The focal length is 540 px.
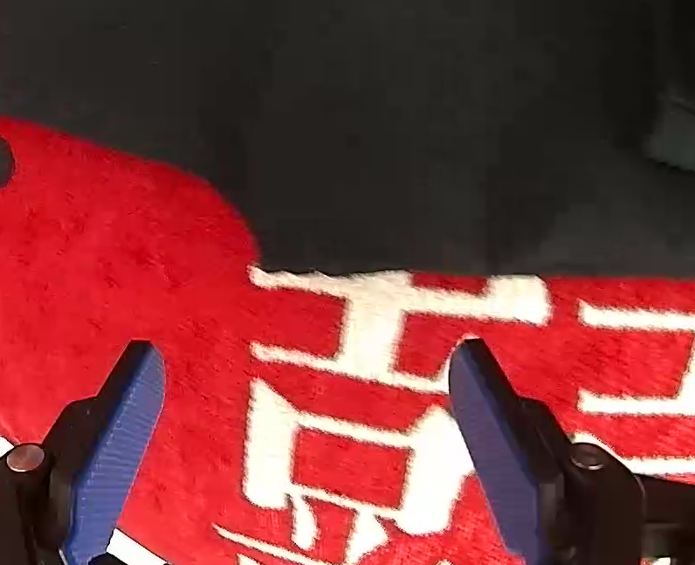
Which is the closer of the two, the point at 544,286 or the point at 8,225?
the point at 544,286

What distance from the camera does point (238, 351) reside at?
0.560 ft

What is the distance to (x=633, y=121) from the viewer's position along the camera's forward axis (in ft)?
0.36

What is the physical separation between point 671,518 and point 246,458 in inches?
5.52

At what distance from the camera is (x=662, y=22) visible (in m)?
0.10

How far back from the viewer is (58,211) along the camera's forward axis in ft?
0.65

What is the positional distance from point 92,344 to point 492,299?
0.507 ft

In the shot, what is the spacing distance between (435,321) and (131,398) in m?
0.08

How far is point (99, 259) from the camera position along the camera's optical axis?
0.19 metres

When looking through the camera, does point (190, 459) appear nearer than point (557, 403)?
No

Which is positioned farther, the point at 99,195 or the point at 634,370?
the point at 99,195

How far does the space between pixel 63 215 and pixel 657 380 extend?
0.22 m

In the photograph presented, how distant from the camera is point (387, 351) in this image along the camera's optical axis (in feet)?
0.50

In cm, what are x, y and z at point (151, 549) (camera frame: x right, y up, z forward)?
(-8.8, -12.8, 21.8)

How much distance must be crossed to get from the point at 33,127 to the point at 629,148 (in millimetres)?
223

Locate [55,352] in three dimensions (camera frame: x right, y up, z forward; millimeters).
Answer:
(-128, -34, 212)

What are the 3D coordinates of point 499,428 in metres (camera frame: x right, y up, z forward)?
(0.027, -0.026, 0.091)

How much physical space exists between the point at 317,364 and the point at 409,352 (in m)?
0.03

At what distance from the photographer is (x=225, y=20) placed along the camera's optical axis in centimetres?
15.0

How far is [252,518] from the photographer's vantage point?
0.18 meters

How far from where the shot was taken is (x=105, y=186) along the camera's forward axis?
0.608ft
